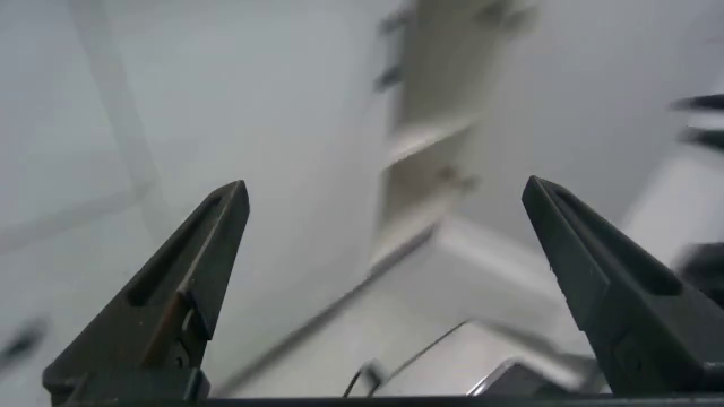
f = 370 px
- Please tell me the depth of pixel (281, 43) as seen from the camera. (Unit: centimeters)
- Close to 42.2 cm.
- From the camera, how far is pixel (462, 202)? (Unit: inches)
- It's about 42.4 in away.
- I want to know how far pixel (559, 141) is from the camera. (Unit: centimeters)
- Depth: 85.8 cm.
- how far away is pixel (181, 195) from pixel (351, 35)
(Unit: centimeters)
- Roughly 29.7 cm.
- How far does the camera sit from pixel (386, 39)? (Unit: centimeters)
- Approximately 55.4 cm.
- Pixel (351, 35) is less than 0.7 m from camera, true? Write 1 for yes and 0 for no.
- 1
